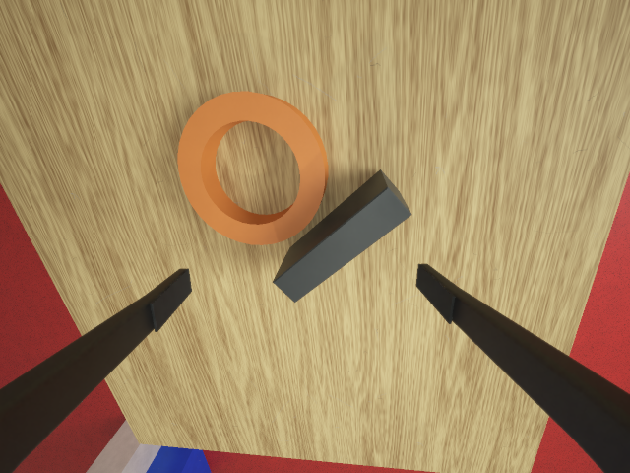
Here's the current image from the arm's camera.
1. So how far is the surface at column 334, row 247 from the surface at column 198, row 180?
12 cm
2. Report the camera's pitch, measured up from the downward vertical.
25°
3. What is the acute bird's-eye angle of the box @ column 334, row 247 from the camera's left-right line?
44°
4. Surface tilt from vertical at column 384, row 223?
90°
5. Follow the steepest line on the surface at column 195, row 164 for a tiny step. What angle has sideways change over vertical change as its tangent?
88°
